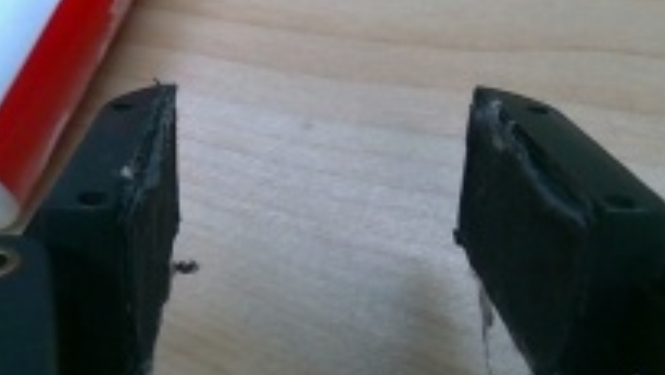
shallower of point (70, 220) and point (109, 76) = point (70, 220)
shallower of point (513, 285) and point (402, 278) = point (513, 285)
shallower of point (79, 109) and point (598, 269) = point (598, 269)
